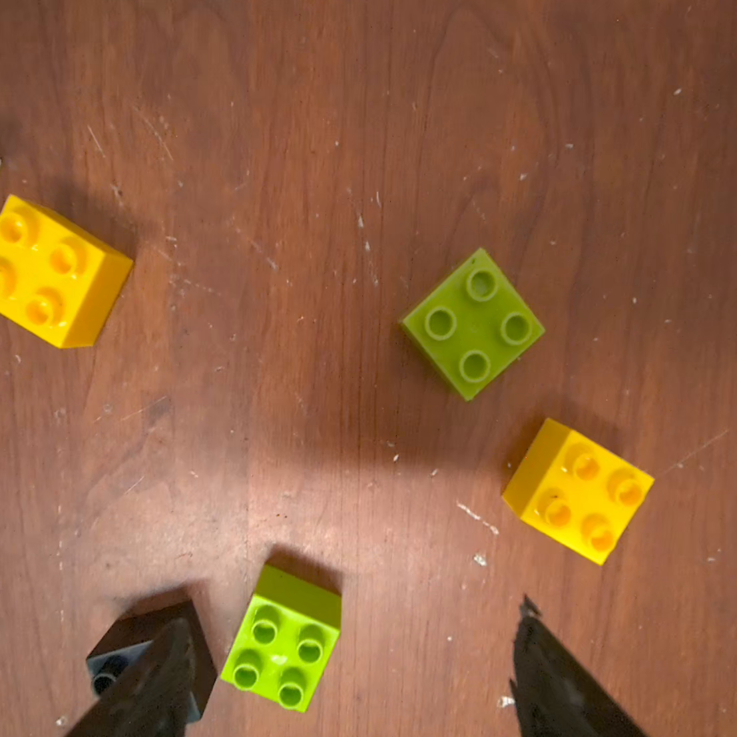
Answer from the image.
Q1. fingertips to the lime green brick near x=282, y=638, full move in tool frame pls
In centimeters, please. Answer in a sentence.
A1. The fingertips will meet the lime green brick near x=282, y=638 after a gripper-frame move of 3 cm to the left, 4 cm down and 4 cm forward.

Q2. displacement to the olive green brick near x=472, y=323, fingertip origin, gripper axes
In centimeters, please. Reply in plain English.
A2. Roughly 3 cm to the right, 5 cm up and 7 cm forward.

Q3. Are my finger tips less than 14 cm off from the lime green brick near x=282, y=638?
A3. yes

